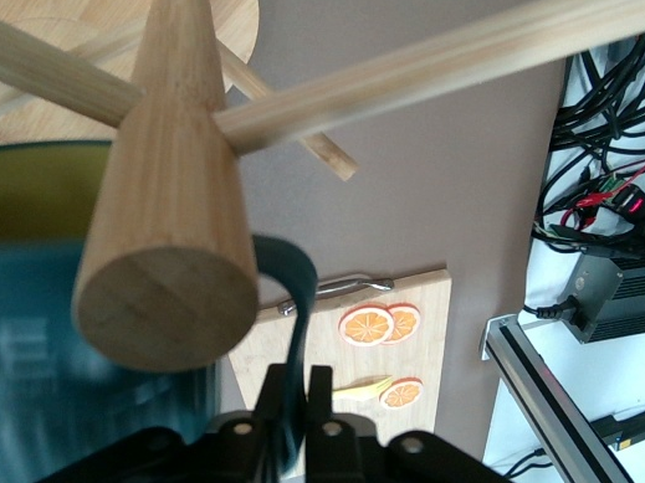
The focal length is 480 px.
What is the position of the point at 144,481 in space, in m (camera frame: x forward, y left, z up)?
(0.105, 0.039, -0.052)

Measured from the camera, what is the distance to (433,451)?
0.361 ft

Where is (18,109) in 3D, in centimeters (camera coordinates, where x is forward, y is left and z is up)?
(30.7, 19.5, 8.4)

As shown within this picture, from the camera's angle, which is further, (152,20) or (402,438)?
(152,20)

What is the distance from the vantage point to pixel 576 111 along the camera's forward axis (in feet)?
1.28

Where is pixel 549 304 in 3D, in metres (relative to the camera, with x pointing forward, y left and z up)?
(0.610, -0.290, -0.081)

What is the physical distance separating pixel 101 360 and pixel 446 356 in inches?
21.78

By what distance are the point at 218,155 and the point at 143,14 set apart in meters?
0.24

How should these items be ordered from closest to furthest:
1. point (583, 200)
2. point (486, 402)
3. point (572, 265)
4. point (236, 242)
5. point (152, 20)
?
point (236, 242), point (152, 20), point (583, 200), point (572, 265), point (486, 402)

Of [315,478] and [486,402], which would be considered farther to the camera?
[486,402]

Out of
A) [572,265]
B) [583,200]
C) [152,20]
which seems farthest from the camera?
[572,265]

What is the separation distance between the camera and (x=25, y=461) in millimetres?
116

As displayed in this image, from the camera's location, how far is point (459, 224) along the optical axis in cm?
47.2

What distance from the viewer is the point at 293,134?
98 millimetres

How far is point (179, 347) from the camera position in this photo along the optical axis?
72mm

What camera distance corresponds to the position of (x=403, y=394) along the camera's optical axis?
60.5cm

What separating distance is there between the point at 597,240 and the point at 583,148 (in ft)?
0.33

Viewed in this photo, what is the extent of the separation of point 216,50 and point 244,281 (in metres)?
0.13

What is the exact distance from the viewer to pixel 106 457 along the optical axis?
0.11 m

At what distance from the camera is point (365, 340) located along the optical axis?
51.5cm

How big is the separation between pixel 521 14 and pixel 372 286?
413 mm

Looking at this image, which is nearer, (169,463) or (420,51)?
(420,51)

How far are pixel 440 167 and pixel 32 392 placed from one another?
0.37m
